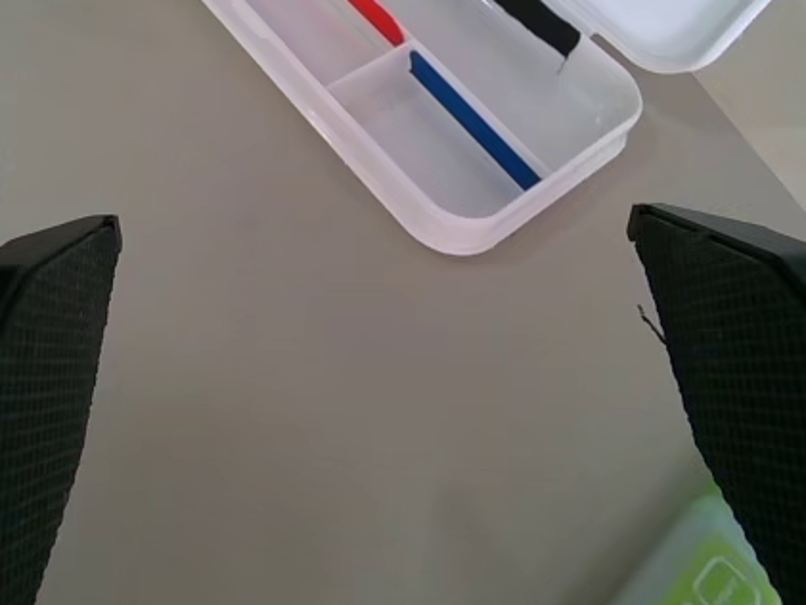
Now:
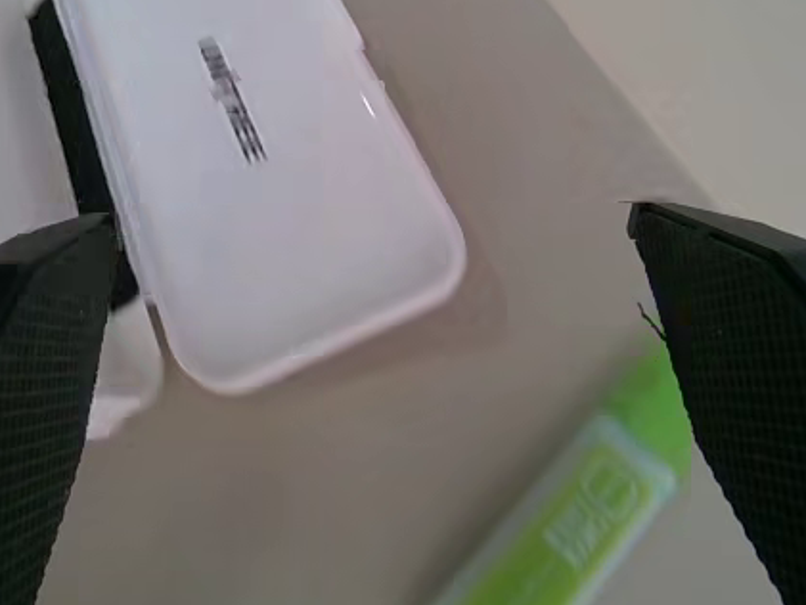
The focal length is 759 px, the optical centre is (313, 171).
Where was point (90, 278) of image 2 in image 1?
on the gripper
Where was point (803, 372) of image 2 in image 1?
on the gripper
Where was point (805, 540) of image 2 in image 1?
on the gripper
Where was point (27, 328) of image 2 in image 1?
on the gripper
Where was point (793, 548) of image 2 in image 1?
on the gripper
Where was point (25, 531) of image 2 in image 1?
on the gripper
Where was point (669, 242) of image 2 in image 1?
on the gripper
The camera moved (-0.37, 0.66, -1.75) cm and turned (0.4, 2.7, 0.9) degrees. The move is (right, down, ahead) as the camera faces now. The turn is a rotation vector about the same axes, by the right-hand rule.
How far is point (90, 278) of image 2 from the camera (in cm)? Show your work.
Same point in image 1: it moves with the camera, so can't triangulate
Estimated depth: about 9.2 cm
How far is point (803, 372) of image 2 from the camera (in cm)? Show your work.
Same point in image 1: it moves with the camera, so can't triangulate
Estimated depth: about 6.7 cm
